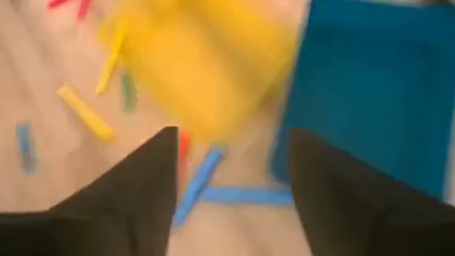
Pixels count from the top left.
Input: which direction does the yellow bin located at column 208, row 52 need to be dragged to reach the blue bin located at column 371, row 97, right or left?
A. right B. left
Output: A. right
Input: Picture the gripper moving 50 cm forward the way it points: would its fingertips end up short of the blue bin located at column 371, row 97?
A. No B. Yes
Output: A. No
